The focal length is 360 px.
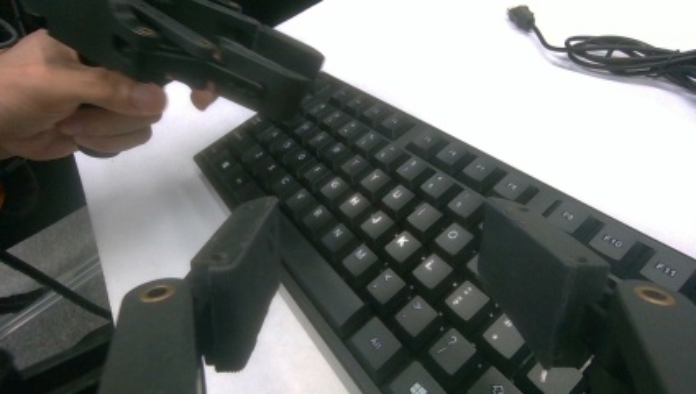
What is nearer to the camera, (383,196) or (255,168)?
(383,196)

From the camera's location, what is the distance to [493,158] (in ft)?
0.626

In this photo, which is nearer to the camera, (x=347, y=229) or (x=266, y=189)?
(x=347, y=229)

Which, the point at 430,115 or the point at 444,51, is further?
the point at 444,51

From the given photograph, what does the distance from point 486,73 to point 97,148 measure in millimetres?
278

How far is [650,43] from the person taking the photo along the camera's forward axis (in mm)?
253

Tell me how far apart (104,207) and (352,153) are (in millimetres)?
208

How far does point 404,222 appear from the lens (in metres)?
0.180

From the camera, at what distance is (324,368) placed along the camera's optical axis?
0.163 m

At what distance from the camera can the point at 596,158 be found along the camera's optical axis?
201 mm

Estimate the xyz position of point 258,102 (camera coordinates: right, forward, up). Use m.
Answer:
(-0.042, 0.169, 0.045)

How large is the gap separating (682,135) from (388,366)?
20.6 cm

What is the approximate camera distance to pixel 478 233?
0.165m

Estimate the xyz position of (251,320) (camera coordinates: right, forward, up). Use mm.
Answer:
(-21, 77, -27)

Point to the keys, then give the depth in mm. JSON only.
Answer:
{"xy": [389, 274], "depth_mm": 162}

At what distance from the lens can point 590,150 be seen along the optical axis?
0.675 feet

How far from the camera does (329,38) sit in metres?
0.382

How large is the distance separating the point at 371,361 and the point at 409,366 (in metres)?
0.015
